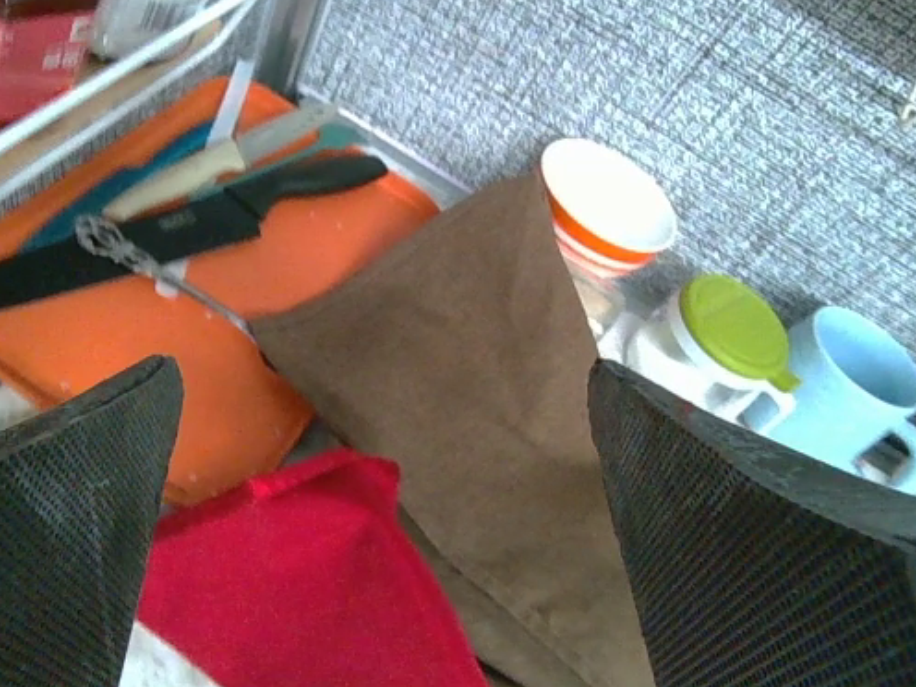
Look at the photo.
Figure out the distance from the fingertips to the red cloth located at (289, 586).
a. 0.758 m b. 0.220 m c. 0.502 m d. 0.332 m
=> b. 0.220 m
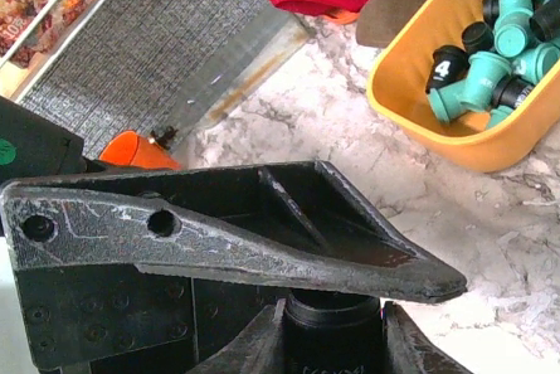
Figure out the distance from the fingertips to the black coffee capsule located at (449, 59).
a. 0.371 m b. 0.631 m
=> a. 0.371 m
